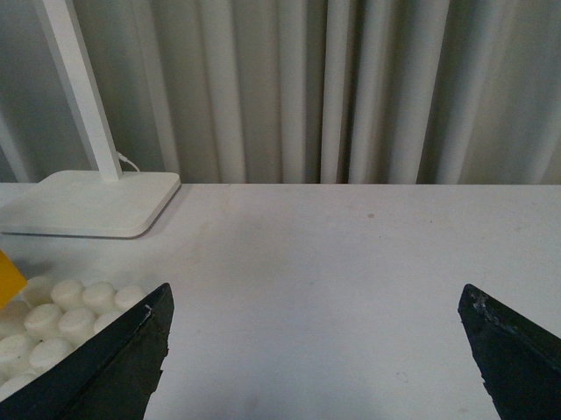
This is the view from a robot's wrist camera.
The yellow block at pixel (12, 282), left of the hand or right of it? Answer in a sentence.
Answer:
To bring the tool in line with the yellow block at pixel (12, 282), nudge it left.
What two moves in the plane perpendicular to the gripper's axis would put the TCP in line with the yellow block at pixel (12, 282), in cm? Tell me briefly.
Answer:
You'd move 20.8 centimetres to the left and 10.3 centimetres down.
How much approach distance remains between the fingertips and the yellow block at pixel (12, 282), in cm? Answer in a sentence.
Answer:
Projected onto the approach axis, the distance from the fingertips to the yellow block at pixel (12, 282) comes to 12.1 centimetres.
